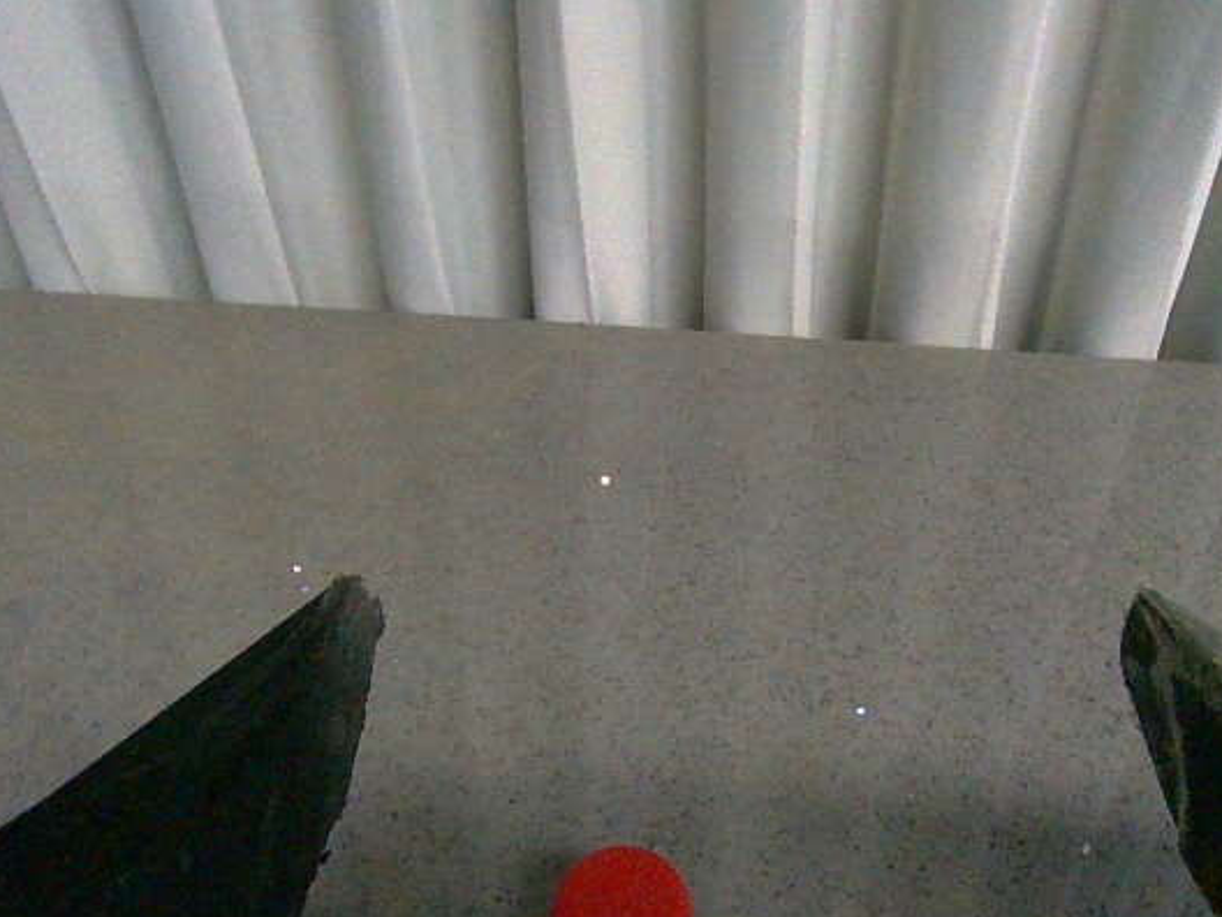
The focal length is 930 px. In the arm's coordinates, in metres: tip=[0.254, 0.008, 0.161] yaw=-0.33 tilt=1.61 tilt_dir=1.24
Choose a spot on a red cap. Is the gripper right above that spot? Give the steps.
Red cap: at (623, 904)
Where the gripper would land: below the image
Error right in the image ≈ -0.014 m
Error up in the image ≈ 0.080 m
Image right, in the arm's axes = (cos(yaw), sin(yaw)) = (cos(-0.33), sin(-0.33)) = (0.946, -0.324)
Image up, in the arm's axes = (-sin(yaw), cos(yaw)) = (0.324, 0.946)
Move = error right × image right + error up × image up = -0.014 × (0.946, -0.324) + 0.080 × (0.324, 0.946) = (0.013, 0.080) m
Goal = tip + move = (0.254, 0.008) + (0.013, 0.080) = (0.267, 0.088) m
Distance to move = √(0.013² + 0.080²) = 0.081 m
Lined up (within 0.02 m)? 0.081 ≥ 0.02, so no
